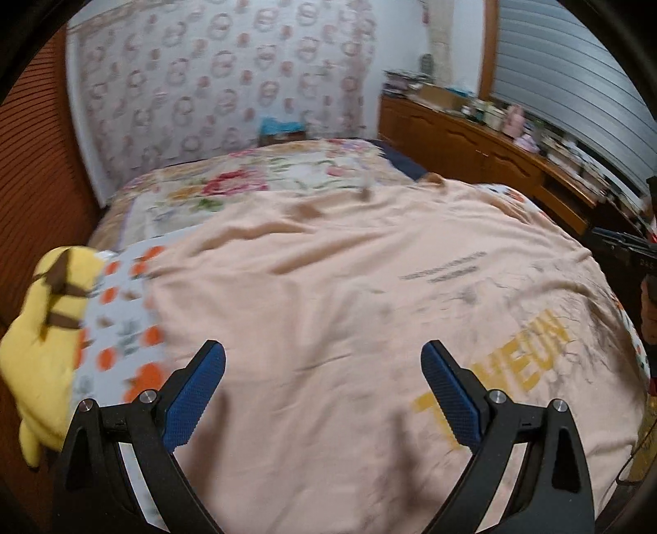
**Question:** Could you figure out which of pixel 333,293 and pixel 462,162 is farther away?
**Answer:** pixel 462,162

**Question:** How far would I have to move to get from pixel 333,293 to pixel 462,162 in a straight line?
**Answer:** about 1557 mm

**Question:** From where this photo was taken, how far away is pixel 262,468?
**Answer:** about 108 mm

**Question:** Let me know the depth of pixel 369,252.
**Answer:** about 224 mm

**Question:** Estimate how far from the lens pixel 398,292 is.
**Answer:** about 194 mm

**Question:** Measure how far pixel 529,383 and pixel 369,252 are from each other.
**Answer:** about 180 mm

